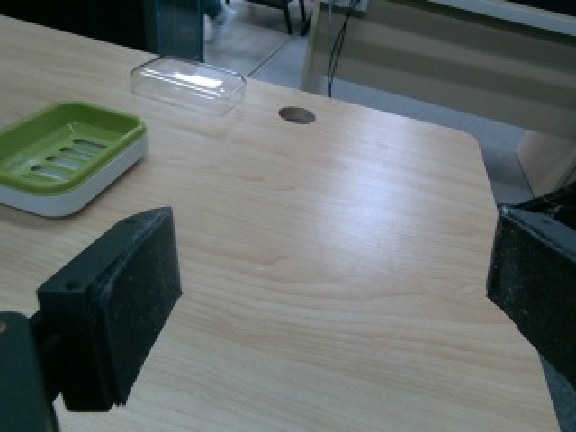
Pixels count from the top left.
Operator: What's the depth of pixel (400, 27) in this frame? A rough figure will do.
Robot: 1.3 metres
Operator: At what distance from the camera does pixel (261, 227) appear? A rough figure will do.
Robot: 0.3 metres
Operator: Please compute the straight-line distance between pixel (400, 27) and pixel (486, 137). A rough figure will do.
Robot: 1.1 metres
